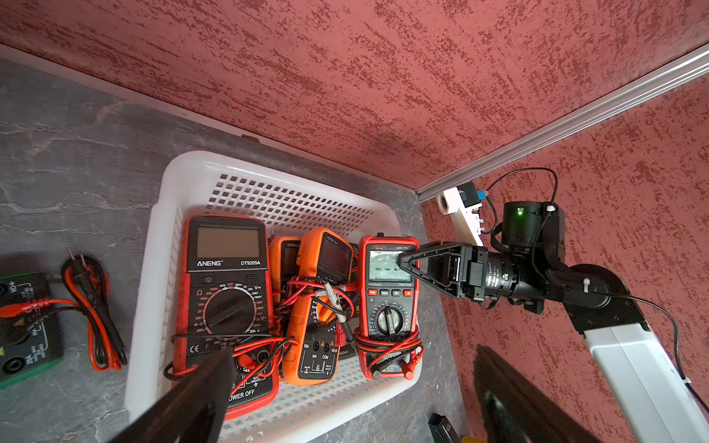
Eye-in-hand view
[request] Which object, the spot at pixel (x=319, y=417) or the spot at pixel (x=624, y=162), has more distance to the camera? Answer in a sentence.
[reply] In this photo, of the spot at pixel (x=319, y=417) and the spot at pixel (x=624, y=162), the more distant one is the spot at pixel (x=624, y=162).
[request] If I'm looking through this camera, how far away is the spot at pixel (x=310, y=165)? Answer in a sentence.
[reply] The camera sees the spot at pixel (x=310, y=165) at a depth of 19.4 in.
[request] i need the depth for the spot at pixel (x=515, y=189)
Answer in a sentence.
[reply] Measured from the camera, the spot at pixel (x=515, y=189) is 25.1 in away.
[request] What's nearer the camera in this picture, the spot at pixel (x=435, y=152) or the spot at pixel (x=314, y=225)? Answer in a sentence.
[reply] Looking at the spot at pixel (x=435, y=152) and the spot at pixel (x=314, y=225), what sits nearer the lens is the spot at pixel (x=314, y=225).
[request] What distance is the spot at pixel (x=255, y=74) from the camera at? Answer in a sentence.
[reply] From the lens, the spot at pixel (x=255, y=74) is about 13.6 in away.
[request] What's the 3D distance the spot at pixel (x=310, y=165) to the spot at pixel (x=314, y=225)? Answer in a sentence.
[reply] Measured point to point, the spot at pixel (x=310, y=165) and the spot at pixel (x=314, y=225) are 5.3 in apart.
